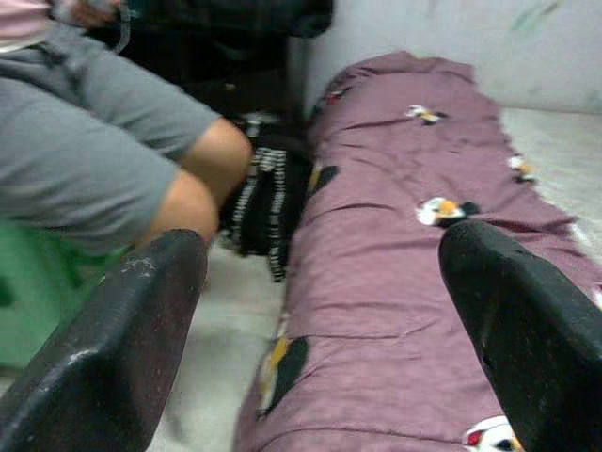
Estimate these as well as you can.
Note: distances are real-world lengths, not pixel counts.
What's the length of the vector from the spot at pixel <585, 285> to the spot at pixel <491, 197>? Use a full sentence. Measured point to point, the spot at pixel <585, 285> and the spot at pixel <491, 197> are 24.5 cm apart.
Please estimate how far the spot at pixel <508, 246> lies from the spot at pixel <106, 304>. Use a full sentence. Measured in 3D, the distance from the spot at pixel <508, 246> to the spot at pixel <106, 304> is 7.8 cm.
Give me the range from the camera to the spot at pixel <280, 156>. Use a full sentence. Along the camera's viewing axis, the spot at pixel <280, 156> is 105.3 cm out.
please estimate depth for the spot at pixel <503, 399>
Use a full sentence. The estimated depth of the spot at pixel <503, 399> from the camera is 7.7 cm.
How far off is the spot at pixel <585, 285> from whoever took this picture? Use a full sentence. From where the picture was taken, the spot at pixel <585, 285> is about 57.8 cm away.
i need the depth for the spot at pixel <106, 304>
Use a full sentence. The photo places the spot at pixel <106, 304> at a depth of 6.3 cm.
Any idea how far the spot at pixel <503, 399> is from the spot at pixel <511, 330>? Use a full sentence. The vector from the spot at pixel <503, 399> to the spot at pixel <511, 330> has a length of 1.6 cm.
